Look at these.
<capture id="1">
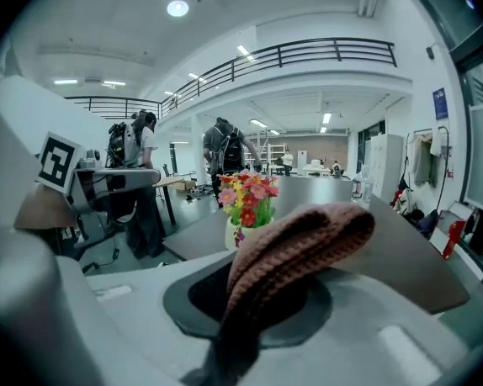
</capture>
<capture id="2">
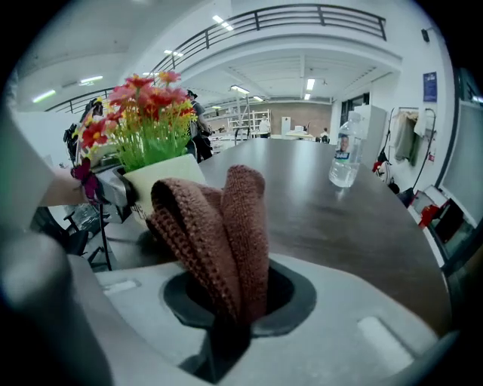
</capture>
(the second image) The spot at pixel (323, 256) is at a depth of 13.5 centimeters.
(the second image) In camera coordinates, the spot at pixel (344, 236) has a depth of 15.2 centimeters.
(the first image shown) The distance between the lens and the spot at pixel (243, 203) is 22.8 centimeters.
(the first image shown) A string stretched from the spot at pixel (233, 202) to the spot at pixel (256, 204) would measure 4.1 centimeters.
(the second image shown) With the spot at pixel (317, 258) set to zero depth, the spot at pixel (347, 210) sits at 6.7 centimeters.
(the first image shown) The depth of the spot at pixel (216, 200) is 315.1 centimeters.
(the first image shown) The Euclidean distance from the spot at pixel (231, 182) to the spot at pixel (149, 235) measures 146.9 centimeters.
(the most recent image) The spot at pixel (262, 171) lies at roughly 39.8 centimeters from the camera.
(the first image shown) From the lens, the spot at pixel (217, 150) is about 137.5 centimeters away.
